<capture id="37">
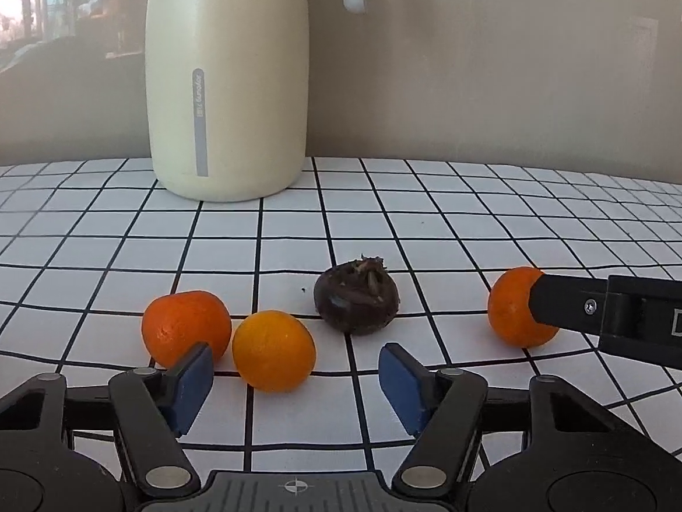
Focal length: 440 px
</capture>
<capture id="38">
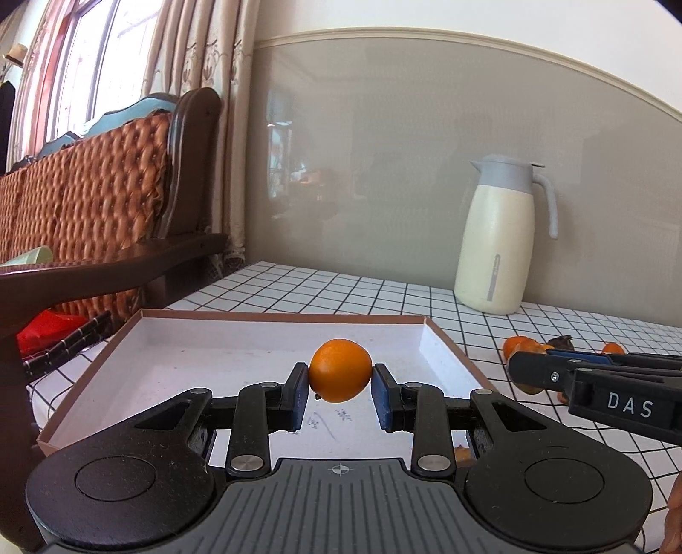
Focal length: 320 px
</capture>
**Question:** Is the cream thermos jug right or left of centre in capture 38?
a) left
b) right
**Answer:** b) right

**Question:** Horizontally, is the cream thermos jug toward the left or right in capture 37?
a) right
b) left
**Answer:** b) left

